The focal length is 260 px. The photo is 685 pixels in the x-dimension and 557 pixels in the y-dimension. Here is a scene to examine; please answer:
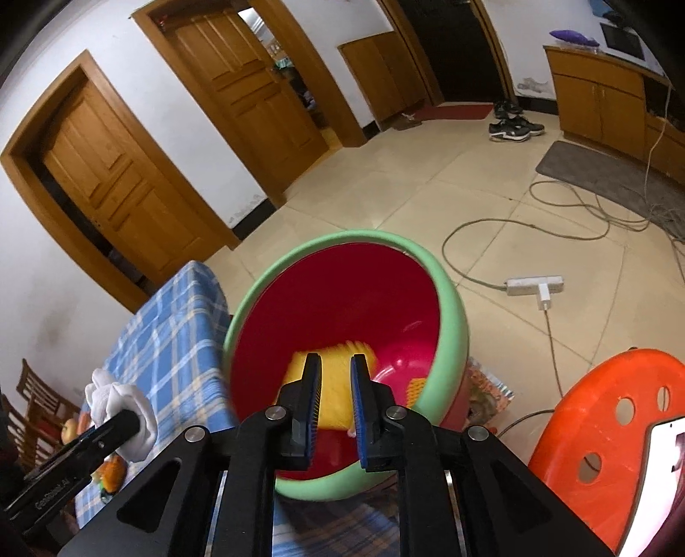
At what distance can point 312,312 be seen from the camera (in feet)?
1.085

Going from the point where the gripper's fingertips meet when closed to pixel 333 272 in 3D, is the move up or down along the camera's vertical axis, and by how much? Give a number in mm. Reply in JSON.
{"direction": "up", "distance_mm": 60}

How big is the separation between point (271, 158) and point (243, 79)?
76.4 cm

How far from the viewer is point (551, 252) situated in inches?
25.83

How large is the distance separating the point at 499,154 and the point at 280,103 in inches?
70.25

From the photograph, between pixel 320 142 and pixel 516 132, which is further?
pixel 320 142

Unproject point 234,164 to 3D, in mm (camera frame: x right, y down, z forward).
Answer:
(-697, -877, 1561)

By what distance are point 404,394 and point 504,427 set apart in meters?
0.350

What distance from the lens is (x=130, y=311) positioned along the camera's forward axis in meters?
1.534

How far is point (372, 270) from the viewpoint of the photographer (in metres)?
0.278

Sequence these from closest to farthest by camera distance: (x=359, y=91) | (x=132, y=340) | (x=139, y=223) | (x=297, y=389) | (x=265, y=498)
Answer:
(x=265, y=498), (x=297, y=389), (x=132, y=340), (x=139, y=223), (x=359, y=91)

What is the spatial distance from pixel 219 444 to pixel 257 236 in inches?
71.54

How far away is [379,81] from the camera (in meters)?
1.732

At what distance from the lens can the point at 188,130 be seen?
4.153ft

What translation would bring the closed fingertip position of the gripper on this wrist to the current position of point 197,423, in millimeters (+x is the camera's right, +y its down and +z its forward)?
(-121, 76, 57)

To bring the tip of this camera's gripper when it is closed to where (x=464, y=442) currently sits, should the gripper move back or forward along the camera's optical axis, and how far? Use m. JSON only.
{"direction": "back", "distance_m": 0.067}

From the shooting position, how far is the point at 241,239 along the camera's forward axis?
183.7 centimetres

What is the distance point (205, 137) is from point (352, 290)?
1698 mm

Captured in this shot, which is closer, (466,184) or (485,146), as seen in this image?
(466,184)

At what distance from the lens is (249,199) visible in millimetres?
1741

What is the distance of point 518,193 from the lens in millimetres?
873

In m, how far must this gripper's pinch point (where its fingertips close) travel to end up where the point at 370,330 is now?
0.247

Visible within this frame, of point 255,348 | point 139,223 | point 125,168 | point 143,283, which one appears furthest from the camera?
point 143,283

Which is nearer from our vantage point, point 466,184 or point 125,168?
point 466,184

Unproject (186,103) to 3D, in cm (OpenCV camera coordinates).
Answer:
(-96.4, -121.5, 116.6)

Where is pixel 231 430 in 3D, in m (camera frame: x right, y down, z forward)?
(-0.034, 0.044, 0.073)

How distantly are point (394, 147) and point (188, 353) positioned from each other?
189.8cm
